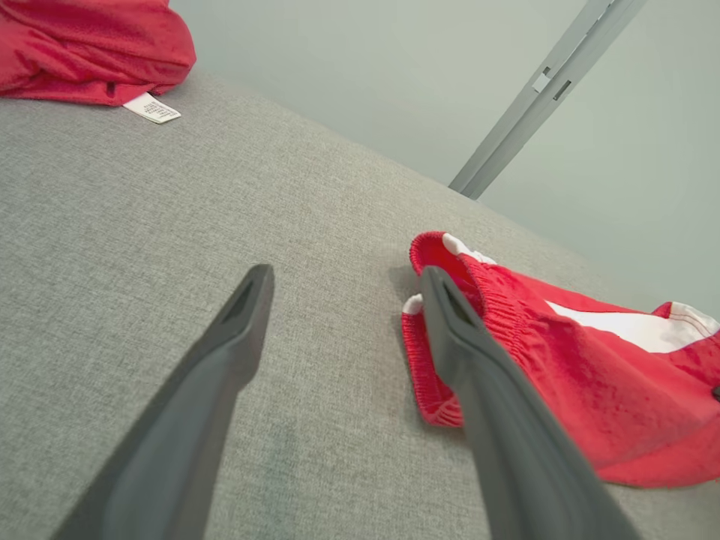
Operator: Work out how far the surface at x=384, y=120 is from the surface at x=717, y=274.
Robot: Around 82.7 cm.
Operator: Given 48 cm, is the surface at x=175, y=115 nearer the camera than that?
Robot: Yes.
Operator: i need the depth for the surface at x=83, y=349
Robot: It's roughly 13.8 cm from the lens.
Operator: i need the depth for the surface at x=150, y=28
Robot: 23.1 cm.
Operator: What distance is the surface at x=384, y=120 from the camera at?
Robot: The surface at x=384, y=120 sits about 66.1 cm away.
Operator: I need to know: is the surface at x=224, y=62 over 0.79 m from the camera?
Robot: No.
